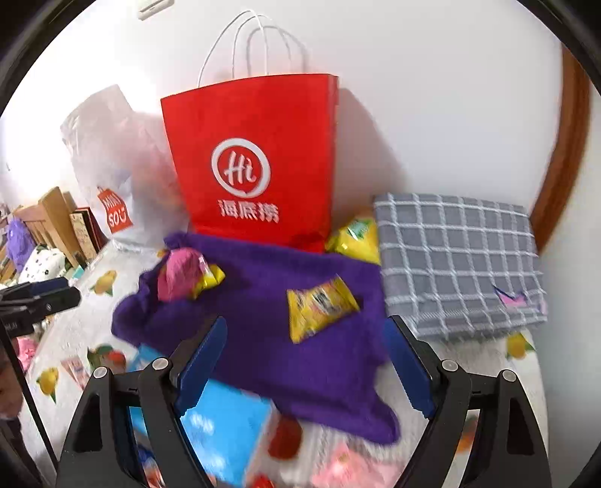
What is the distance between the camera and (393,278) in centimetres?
27.8

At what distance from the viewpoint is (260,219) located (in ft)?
1.057

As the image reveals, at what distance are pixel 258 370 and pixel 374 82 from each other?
415mm

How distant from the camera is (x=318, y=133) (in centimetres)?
23.0

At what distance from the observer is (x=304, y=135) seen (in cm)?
23.3

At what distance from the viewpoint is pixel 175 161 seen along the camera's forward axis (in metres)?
0.279

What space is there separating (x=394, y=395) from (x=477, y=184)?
376 mm

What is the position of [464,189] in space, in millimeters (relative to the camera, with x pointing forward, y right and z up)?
(337, 291, 121)

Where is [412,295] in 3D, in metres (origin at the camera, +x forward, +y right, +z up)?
(0.262, 0.134, -0.050)

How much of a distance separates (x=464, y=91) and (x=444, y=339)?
0.366 metres

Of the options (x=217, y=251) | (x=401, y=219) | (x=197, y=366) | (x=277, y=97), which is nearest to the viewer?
(x=197, y=366)

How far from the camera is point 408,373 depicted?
7.7 cm

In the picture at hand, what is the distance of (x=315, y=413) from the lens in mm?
174

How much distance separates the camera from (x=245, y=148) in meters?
0.252

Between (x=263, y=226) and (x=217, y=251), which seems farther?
(x=217, y=251)

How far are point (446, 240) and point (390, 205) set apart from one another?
0.105 meters

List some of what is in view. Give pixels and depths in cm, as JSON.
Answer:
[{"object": "yellow snack packet", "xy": [319, 309], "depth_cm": 25.6}, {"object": "purple cloth", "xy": [262, 338], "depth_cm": 26.6}]

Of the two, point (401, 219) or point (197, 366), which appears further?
point (401, 219)
